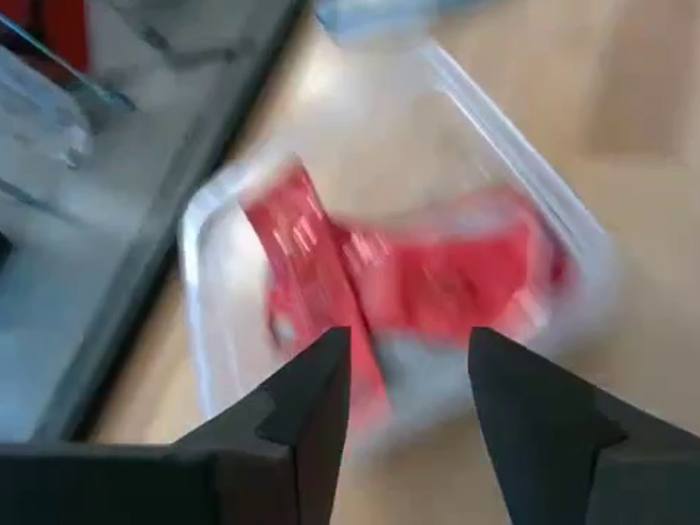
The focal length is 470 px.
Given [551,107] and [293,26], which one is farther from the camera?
[293,26]

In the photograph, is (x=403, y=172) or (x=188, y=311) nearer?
(x=403, y=172)

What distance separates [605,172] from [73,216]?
267.8 centimetres

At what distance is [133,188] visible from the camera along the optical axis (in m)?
2.23

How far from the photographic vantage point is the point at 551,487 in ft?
0.22

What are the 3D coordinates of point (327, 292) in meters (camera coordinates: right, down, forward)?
(-0.011, 0.015, 0.241)

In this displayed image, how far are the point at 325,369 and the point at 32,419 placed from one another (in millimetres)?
2173

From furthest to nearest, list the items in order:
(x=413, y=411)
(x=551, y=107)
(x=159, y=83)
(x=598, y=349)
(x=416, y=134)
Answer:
(x=159, y=83)
(x=416, y=134)
(x=551, y=107)
(x=413, y=411)
(x=598, y=349)

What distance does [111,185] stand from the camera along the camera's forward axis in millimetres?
2357

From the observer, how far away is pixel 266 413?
0.07m

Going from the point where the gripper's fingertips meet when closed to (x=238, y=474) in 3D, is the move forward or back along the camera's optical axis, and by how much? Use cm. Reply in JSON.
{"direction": "back", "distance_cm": 6.9}

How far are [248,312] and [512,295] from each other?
0.18 m

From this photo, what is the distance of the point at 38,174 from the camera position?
9.348 ft

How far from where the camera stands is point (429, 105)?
311 millimetres

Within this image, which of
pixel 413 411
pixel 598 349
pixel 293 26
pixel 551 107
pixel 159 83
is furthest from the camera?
pixel 159 83

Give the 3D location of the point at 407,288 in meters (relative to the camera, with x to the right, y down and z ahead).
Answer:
(0.027, 0.012, 0.219)

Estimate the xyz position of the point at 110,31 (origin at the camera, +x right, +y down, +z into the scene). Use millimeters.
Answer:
(-1451, -1400, 2901)

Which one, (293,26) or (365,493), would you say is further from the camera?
(293,26)

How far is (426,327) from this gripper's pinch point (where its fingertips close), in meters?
0.11

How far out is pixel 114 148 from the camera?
2.53m

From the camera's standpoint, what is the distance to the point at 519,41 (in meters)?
0.29

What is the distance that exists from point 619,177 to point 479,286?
0.293 ft

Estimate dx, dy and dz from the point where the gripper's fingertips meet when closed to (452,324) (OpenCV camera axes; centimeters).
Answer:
(3.2, 0.7, 9.9)

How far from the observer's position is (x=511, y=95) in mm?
277

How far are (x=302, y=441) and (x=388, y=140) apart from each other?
27.8 centimetres

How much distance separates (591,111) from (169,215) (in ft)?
1.03

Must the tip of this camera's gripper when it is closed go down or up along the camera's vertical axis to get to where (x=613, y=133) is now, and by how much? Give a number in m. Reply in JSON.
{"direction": "up", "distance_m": 0.085}
